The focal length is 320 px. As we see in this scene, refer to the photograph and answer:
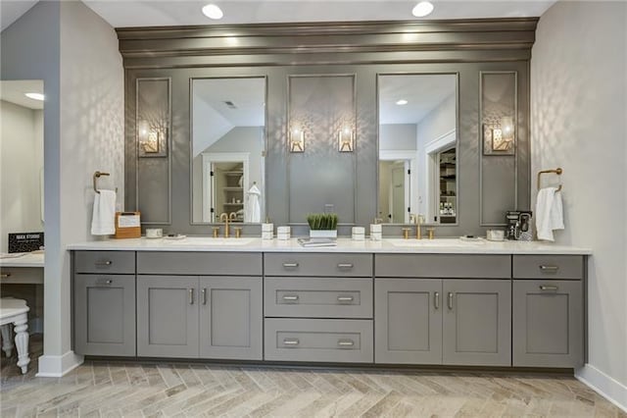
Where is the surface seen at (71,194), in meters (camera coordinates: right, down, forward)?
(-1.78, -0.10, 2.32)

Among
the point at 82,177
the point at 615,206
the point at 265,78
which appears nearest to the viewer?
the point at 615,206

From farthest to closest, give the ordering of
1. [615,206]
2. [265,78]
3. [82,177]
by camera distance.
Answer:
[265,78] → [82,177] → [615,206]

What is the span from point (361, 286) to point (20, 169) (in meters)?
3.14

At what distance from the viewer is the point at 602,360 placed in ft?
6.60

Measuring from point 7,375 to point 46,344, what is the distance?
324 millimetres

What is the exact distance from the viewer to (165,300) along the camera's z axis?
2279 mm

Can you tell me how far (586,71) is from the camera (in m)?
2.13

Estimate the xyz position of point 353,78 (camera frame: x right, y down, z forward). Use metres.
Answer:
(0.35, -1.16, 2.83)

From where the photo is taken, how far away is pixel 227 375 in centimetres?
221

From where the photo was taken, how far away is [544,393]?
6.58 ft

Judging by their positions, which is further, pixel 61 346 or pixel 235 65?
pixel 235 65

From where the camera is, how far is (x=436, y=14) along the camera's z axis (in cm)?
260

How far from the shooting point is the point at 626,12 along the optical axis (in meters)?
1.84

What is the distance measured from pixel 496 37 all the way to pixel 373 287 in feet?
7.74

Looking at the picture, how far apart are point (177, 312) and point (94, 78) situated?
6.52 ft

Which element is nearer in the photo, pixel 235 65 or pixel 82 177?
pixel 82 177

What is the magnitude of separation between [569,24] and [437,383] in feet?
8.88

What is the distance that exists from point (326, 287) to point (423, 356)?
813 mm

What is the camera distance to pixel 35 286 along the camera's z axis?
281cm

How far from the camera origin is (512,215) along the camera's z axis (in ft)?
8.73

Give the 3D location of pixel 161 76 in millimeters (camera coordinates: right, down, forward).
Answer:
(-1407, -1226, 2924)

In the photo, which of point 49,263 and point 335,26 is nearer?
point 49,263
